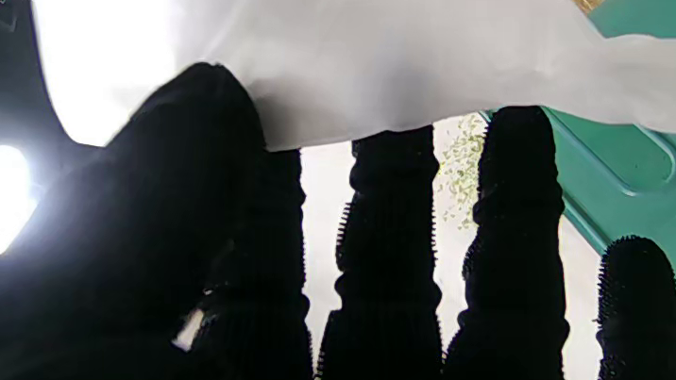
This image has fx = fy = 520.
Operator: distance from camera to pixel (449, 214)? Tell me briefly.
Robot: The distance between the lens and pixel (449, 214) is 748 mm.
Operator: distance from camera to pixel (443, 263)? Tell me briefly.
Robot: The distance between the lens and pixel (443, 263) is 729 mm.
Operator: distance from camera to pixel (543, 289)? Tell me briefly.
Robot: The distance between the lens and pixel (543, 289) is 110 mm.
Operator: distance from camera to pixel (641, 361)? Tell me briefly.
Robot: The distance between the lens and pixel (641, 361) is 113 mm.
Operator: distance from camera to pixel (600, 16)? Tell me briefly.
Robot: The distance between the lens and pixel (600, 16) is 275 mm.
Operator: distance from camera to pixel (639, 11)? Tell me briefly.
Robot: The distance between the lens and pixel (639, 11) is 261 mm.
